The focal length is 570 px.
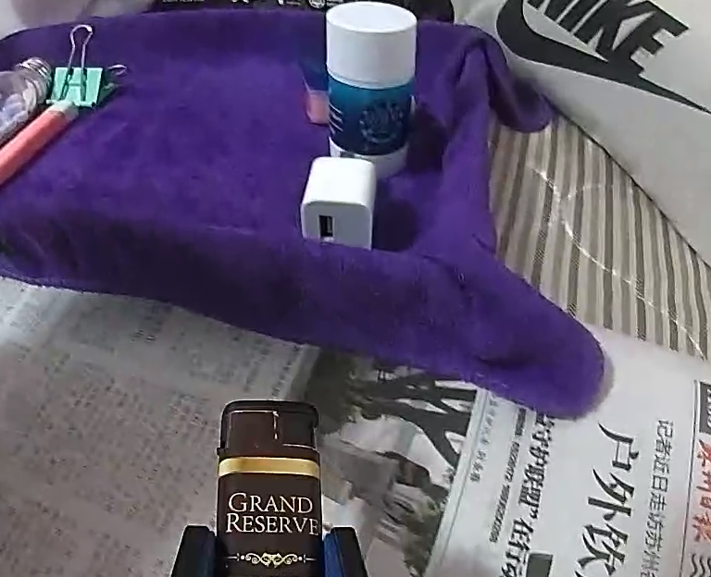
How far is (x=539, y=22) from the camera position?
280 mm

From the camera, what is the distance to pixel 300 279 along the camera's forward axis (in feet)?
0.596

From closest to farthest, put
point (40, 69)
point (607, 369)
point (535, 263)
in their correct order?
point (607, 369), point (535, 263), point (40, 69)

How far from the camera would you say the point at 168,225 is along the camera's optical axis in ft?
0.606

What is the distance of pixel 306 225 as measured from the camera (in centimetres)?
21.4

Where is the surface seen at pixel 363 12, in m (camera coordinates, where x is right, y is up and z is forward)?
(0.007, 0.114, 0.215)

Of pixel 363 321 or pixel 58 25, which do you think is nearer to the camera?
pixel 363 321

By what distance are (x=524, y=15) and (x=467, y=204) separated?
16.7 cm

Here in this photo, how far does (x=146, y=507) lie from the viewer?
0.509 ft

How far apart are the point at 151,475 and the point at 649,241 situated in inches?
9.35

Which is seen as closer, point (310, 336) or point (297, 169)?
point (310, 336)

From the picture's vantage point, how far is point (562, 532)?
152 mm

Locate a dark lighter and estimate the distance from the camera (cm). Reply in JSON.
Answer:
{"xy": [269, 576], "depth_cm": 10.2}

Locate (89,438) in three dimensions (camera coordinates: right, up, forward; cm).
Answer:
(-8.8, -4.8, 17.0)

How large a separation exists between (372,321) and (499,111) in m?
0.178

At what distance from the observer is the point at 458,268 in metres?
0.170

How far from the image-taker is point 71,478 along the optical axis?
0.525 feet

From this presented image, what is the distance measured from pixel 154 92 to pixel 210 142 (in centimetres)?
7.9
